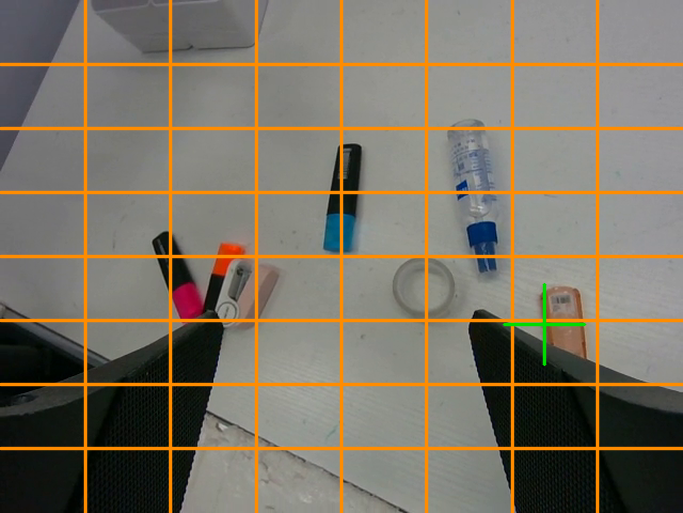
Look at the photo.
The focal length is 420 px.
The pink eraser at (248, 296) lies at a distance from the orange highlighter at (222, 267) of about 4.8 cm.
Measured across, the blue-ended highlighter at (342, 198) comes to 2.5 cm.
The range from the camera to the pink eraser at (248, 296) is 38.3 cm.
